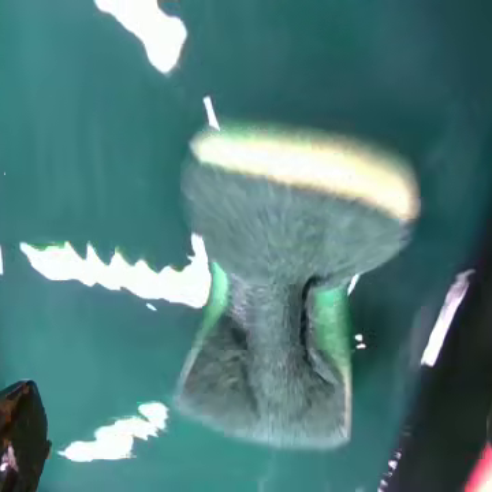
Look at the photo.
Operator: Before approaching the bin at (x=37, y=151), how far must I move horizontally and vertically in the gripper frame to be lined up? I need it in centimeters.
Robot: left 6.6 cm; up 4.1 cm
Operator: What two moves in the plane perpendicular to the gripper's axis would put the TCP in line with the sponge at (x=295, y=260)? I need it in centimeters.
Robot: right 0.7 cm; up 2.4 cm
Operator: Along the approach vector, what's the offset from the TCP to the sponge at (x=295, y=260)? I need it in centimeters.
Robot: about 2.0 cm
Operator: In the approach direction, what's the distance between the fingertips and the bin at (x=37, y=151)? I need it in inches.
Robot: about 2.2 in
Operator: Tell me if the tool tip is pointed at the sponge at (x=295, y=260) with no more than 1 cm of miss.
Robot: no
